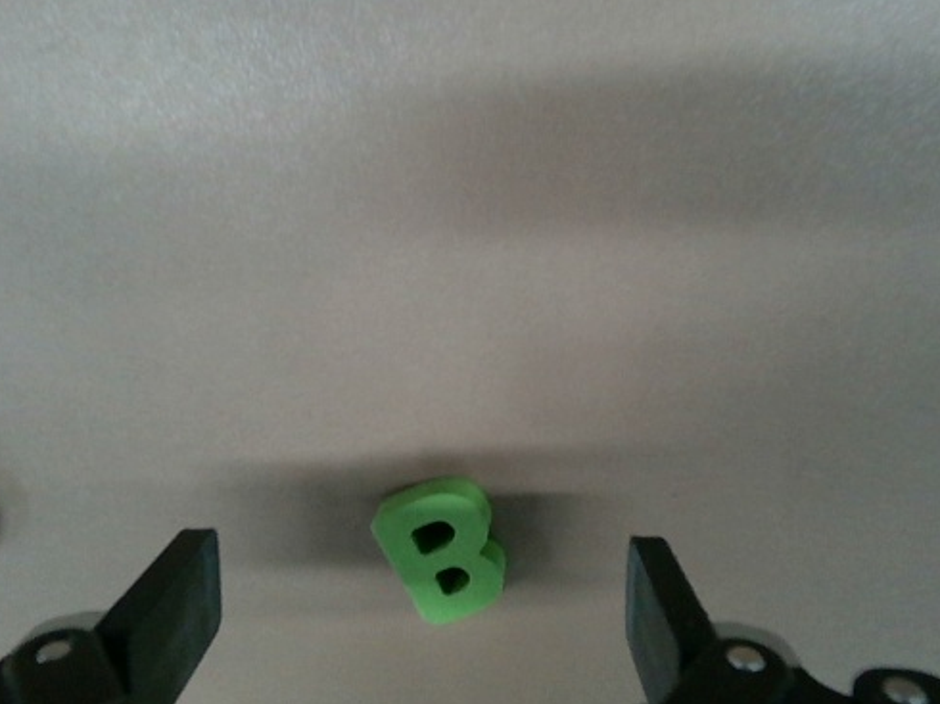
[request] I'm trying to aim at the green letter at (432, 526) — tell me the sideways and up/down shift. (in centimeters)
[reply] right: 0.2 cm, then up: 0.8 cm
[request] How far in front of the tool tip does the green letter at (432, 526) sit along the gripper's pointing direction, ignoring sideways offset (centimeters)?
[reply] 0.8 cm
